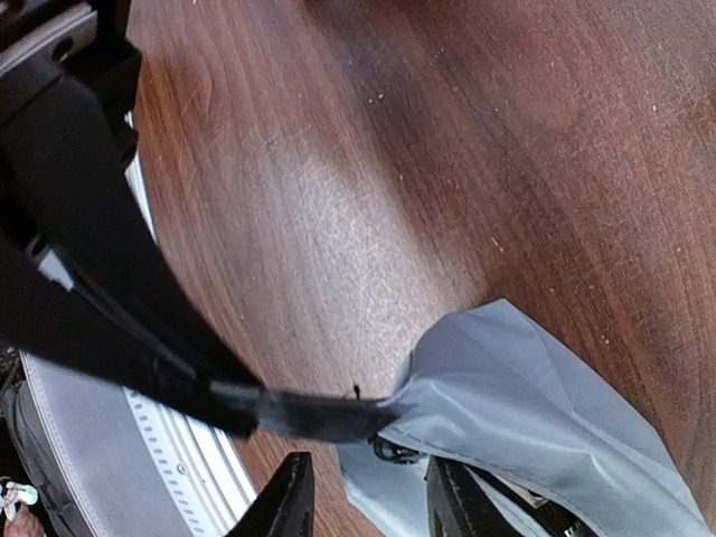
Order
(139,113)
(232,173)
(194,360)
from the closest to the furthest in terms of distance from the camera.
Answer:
(194,360)
(232,173)
(139,113)

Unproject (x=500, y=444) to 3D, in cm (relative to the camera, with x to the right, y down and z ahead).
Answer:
(3.2, 4.2, 7.9)

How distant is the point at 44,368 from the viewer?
423 millimetres

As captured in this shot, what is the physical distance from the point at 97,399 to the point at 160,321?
0.400 meters

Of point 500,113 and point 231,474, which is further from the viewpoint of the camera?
point 231,474

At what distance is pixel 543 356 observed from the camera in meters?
0.148

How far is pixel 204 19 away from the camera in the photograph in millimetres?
231

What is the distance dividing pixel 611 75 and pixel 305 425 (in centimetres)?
18.1

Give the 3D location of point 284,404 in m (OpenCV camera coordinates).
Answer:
(-0.015, 0.027, 0.069)

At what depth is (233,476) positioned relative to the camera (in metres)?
0.247

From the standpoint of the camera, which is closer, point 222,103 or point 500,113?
point 500,113

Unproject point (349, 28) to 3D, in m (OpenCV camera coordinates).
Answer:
(-0.008, -0.131, 0.182)

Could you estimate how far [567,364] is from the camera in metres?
0.147

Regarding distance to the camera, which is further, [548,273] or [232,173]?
[232,173]

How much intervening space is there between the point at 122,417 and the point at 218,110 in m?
0.309

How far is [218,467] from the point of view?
25.2 centimetres

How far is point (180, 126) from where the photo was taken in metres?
0.243

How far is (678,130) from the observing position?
0.393ft

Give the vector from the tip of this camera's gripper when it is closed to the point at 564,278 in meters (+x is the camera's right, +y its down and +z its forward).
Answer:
(0.085, -0.049, 0.057)

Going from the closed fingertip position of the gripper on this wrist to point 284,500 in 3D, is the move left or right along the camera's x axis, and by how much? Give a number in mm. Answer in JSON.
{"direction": "left", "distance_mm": 18}

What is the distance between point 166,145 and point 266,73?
4.08 inches

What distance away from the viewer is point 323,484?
21.2 cm

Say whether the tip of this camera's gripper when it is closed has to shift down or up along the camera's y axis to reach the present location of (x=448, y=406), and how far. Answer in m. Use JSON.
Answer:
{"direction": "up", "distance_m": 0.023}

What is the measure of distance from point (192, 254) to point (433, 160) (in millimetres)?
171

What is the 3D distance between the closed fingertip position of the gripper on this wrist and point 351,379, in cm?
10.5

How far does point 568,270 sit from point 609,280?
0.063 feet

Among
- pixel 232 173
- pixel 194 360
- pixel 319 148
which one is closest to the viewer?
pixel 194 360
